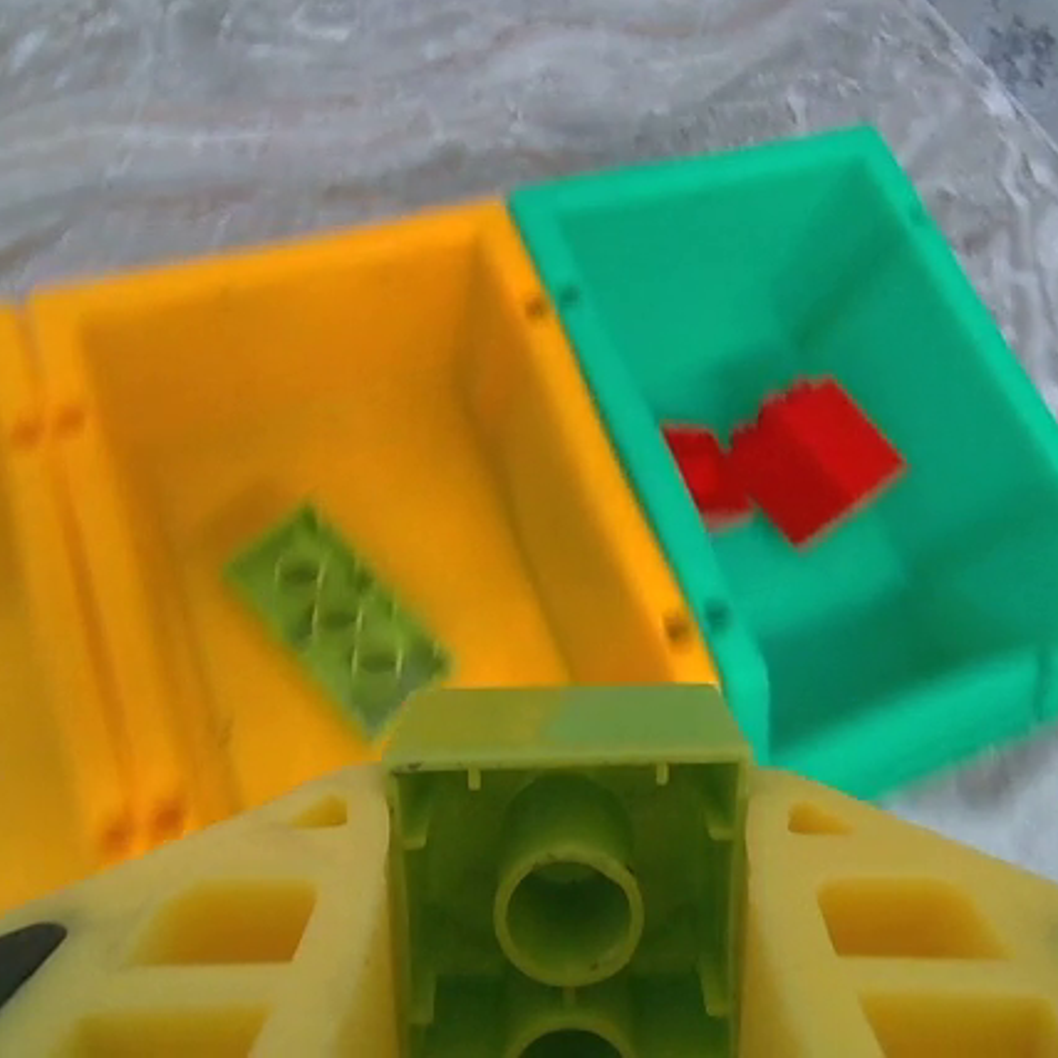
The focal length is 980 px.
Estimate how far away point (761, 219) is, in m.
0.294
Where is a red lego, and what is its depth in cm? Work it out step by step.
Position in the image: (813, 457)
Edge pixels: (764, 402), (852, 509)
Size in pixels = √((852 − 764)² + (509 − 402)²) = 139 px
Real size ≈ 4.2 cm
Distance = focal length × real size ÷ size in pixels = 980 × 4.2 ÷ 139 = 29.6 cm
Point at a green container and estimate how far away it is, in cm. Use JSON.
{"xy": [905, 642], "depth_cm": 31.2}
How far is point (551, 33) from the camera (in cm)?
39.2
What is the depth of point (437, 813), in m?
0.080
